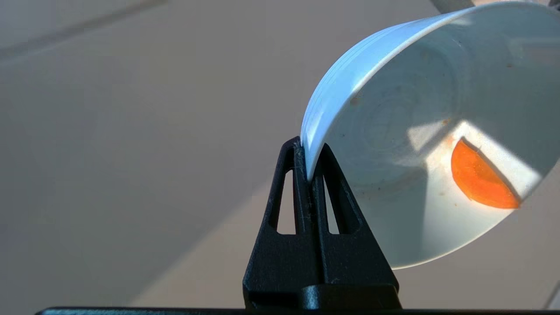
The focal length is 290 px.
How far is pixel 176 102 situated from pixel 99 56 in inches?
3.21

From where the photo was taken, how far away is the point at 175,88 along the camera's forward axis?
27.2 centimetres

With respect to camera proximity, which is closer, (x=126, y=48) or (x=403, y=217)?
(x=403, y=217)

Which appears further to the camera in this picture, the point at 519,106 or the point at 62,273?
the point at 62,273

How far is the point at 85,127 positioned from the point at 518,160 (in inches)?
12.09

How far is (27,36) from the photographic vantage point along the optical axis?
0.821 feet

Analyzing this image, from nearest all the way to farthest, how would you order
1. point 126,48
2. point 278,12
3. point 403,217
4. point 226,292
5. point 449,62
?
point 449,62 → point 403,217 → point 226,292 → point 126,48 → point 278,12

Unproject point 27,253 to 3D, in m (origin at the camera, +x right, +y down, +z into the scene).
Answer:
(-0.178, 0.065, 0.201)

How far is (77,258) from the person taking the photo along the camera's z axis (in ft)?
0.681

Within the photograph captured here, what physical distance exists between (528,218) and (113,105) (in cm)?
46.5

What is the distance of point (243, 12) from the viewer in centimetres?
32.5

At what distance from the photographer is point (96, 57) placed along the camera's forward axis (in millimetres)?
261

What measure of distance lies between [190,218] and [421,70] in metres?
0.198

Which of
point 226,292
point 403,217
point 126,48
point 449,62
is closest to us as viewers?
point 449,62

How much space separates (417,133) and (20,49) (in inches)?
12.81

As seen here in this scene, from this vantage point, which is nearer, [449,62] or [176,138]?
[449,62]

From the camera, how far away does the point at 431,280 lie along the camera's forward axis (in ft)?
0.915

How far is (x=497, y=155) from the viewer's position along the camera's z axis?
0.159m

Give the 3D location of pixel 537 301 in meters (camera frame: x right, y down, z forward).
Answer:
(0.273, 0.148, 0.300)

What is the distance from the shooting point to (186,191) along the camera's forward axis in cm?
24.4

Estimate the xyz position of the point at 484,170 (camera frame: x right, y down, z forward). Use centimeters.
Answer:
(11.9, 0.5, 16.5)

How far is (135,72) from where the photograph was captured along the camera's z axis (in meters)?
0.267

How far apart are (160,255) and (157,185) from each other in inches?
2.25
